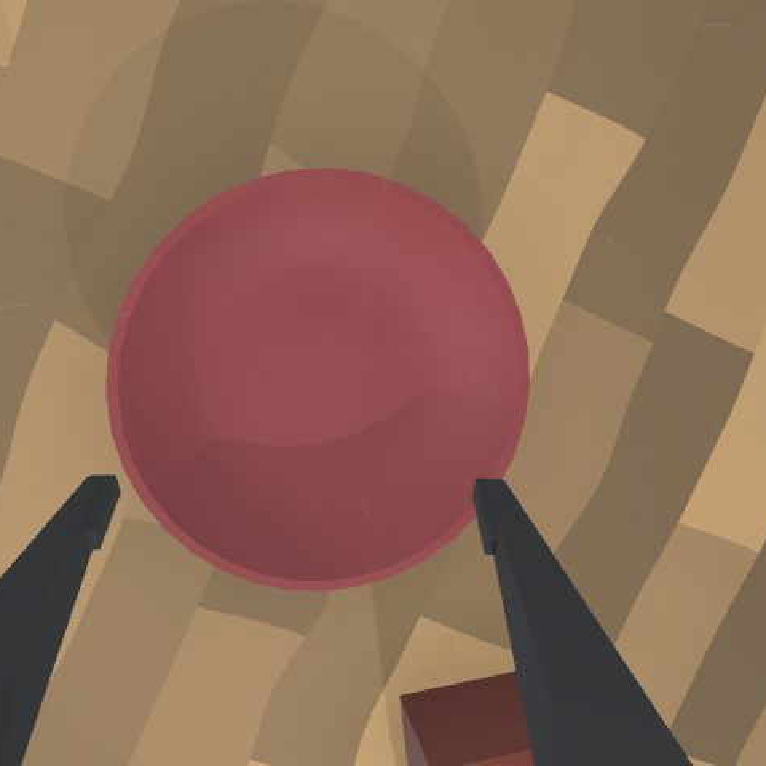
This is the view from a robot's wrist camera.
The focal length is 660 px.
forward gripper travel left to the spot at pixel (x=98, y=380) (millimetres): 51
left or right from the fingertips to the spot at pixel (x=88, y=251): left
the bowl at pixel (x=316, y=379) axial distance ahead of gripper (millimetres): 57
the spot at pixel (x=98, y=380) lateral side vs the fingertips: left
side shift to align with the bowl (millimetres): right 3
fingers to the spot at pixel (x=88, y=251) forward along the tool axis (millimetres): 68
